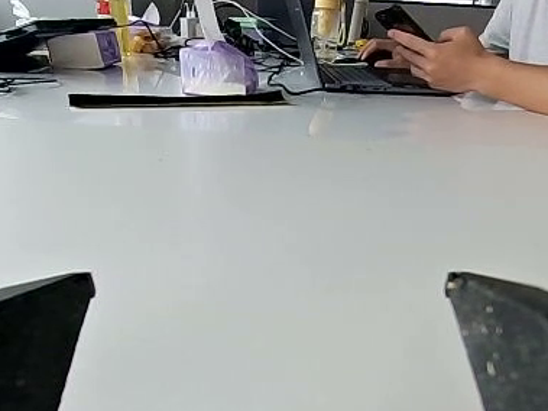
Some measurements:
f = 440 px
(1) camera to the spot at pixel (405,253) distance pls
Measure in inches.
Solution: 9.3
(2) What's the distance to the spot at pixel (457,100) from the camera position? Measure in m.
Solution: 0.713
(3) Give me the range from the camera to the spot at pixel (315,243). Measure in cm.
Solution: 24.1
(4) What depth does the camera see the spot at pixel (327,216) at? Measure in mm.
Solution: 275
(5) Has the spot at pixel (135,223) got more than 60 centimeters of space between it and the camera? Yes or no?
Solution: No
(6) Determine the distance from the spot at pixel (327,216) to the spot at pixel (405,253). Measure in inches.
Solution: 2.3
